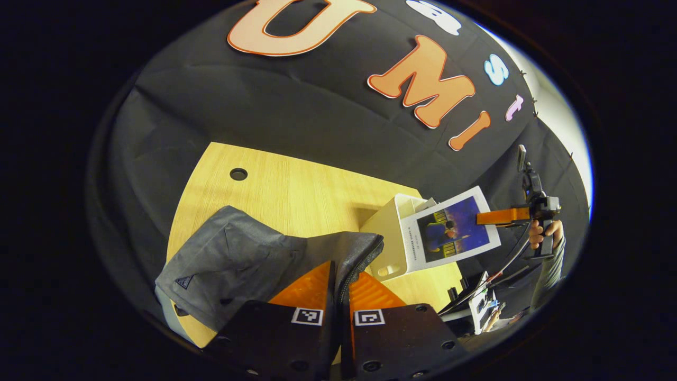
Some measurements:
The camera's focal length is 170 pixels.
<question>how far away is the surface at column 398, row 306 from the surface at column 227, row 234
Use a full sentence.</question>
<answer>The surface at column 227, row 234 and the surface at column 398, row 306 sit about 377 mm from each other.</answer>
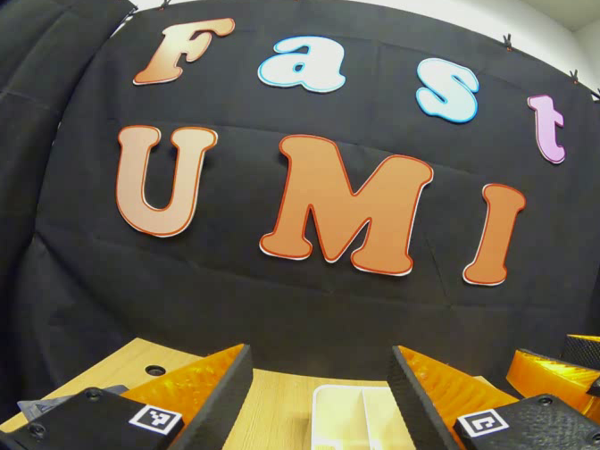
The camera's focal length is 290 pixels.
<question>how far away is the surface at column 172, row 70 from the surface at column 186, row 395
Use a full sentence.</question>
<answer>The surface at column 186, row 395 and the surface at column 172, row 70 sit about 937 mm from each other.</answer>
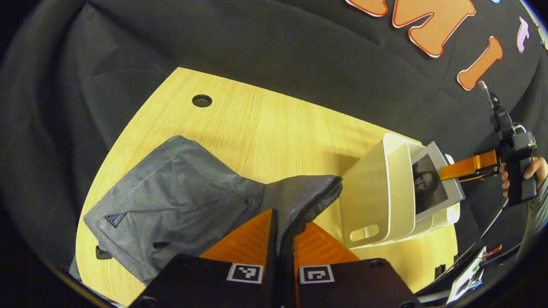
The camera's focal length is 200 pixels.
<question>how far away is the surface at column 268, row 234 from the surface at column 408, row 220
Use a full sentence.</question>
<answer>The surface at column 408, row 220 and the surface at column 268, row 234 sit about 356 mm from each other.</answer>
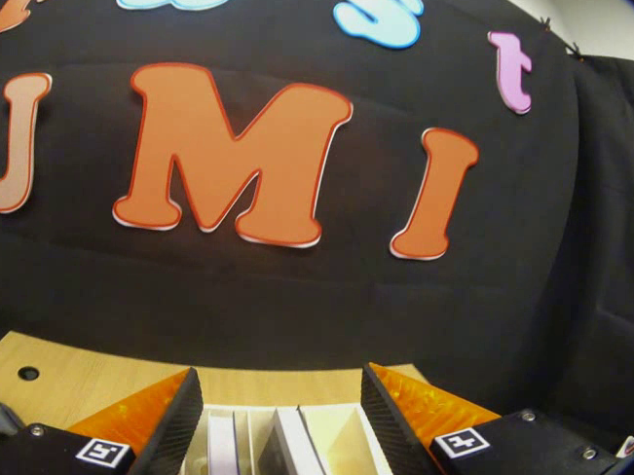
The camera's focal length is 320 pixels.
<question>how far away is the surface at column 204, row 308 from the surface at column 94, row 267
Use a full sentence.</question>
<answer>The surface at column 94, row 267 and the surface at column 204, row 308 sit about 236 mm from each other.</answer>
